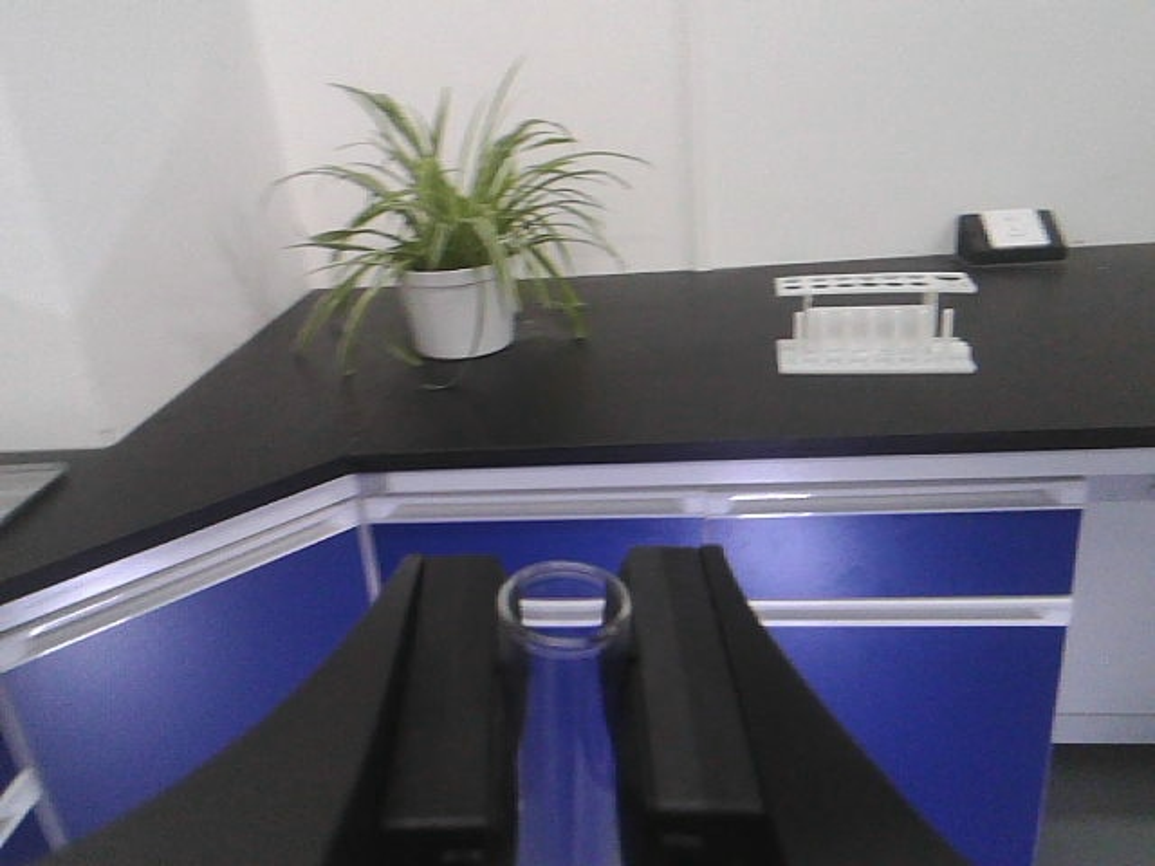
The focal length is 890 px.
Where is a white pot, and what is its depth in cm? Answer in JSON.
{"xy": [459, 311], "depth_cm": 118.1}
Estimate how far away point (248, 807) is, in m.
0.067
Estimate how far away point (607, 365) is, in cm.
114.9
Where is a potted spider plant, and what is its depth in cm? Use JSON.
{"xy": [471, 233], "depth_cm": 115.4}
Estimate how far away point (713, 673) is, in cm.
9.6
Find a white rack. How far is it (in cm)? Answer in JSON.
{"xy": [876, 338], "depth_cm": 107.8}
